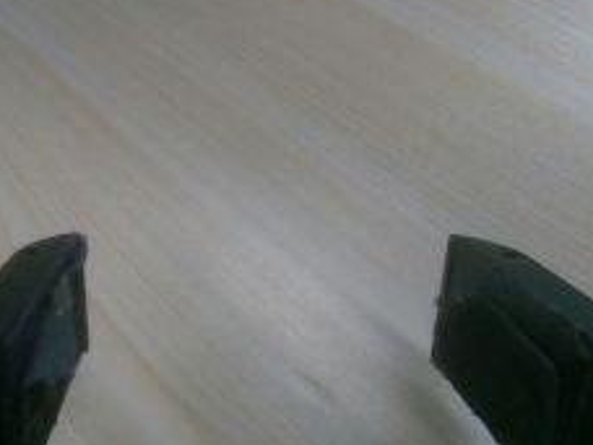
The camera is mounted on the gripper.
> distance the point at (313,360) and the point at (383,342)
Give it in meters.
0.016 meters.
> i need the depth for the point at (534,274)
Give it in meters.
0.085 meters.
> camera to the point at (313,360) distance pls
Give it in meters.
0.127 meters.
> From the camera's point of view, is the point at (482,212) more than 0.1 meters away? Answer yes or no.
Yes.
